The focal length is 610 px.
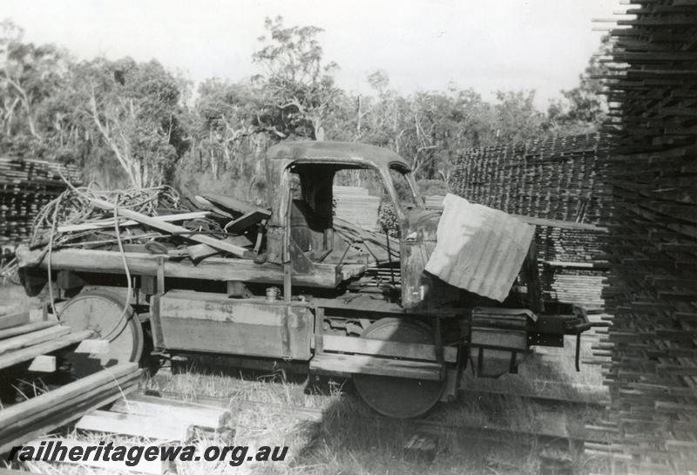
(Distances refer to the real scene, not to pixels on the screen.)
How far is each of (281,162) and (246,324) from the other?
1612mm

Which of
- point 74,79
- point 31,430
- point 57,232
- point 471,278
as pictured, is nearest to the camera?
point 31,430

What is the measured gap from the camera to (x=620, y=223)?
4.44 m

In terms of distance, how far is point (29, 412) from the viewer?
4.19 meters

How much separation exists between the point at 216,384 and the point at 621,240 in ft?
14.5

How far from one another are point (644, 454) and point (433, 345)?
8.98 ft

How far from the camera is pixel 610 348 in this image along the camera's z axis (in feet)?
14.2

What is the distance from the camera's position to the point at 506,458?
16.6 ft

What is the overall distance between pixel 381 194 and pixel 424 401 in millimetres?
13037

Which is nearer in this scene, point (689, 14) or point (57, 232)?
point (689, 14)

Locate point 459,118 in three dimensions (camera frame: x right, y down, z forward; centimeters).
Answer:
(682, -727, 3756)

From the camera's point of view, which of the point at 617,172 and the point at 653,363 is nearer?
the point at 653,363

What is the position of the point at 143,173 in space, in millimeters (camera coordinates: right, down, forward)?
(-10384, -3263, 30969)

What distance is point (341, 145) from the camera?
5.84 metres

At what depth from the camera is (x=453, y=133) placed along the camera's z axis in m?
35.9

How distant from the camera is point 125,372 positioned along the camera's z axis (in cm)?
529

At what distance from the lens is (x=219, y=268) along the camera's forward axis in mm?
6199

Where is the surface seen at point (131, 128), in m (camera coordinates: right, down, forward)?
(-10.92, -5.47, 30.73)

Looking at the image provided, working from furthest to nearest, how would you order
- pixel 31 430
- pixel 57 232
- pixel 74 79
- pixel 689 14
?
pixel 74 79
pixel 57 232
pixel 31 430
pixel 689 14

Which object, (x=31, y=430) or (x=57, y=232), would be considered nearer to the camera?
(x=31, y=430)

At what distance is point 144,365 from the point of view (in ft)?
23.0

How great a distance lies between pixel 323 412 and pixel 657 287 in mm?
3639

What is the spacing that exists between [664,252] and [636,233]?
62 centimetres
